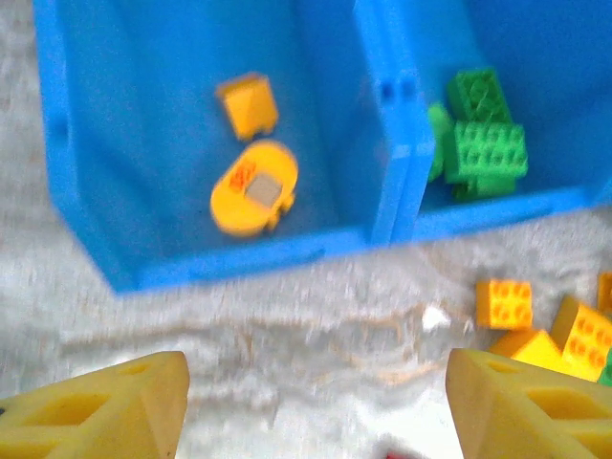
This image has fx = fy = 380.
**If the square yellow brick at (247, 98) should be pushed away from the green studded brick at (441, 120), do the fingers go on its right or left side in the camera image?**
Right.

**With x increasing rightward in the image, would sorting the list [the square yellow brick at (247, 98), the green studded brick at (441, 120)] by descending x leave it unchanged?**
No.

